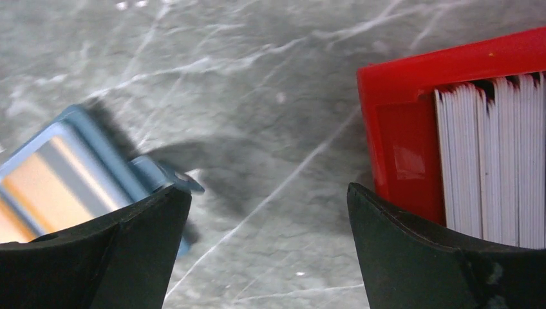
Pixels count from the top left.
Query: what's the gap in depth from point column 170, row 210 to point column 132, row 35
[mm] Roughly is fine. Leave out the unit.
Result: 22
Query: How far from the camera would you say point column 362, row 89 is in mm? Roughly is fine. Leave out the unit.
Result: 116
Query: What's the camera's distance to point column 206, row 158 in mm? Roughly is fine. Leave out the unit.
Result: 159
Query: Is point column 417, row 144 nearer the camera than point column 22, row 51, or is it the reverse?
Result: point column 417, row 144
Query: Tell me how far into the scene point column 175, row 195 sits, measured from the camera. [mm] Roughly is fine. Leave out the unit.
Result: 128
